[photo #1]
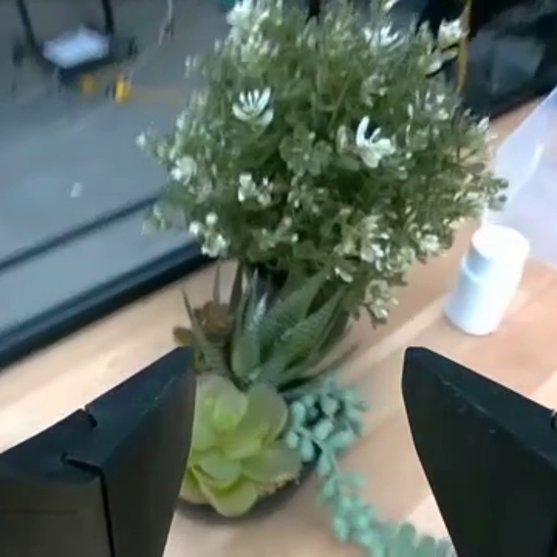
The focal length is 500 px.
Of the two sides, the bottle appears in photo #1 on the right.
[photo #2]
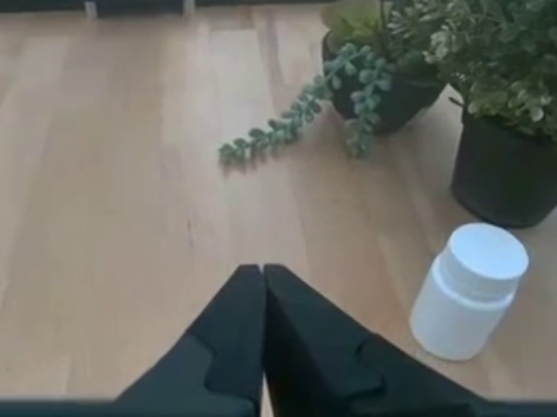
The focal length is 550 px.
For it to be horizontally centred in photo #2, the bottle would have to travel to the left.
